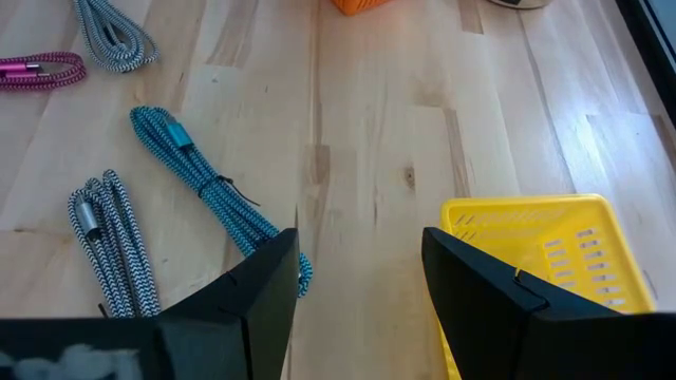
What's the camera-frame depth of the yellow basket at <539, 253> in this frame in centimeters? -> 24 cm
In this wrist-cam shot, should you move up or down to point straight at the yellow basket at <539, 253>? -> down
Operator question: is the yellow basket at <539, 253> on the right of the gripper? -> yes
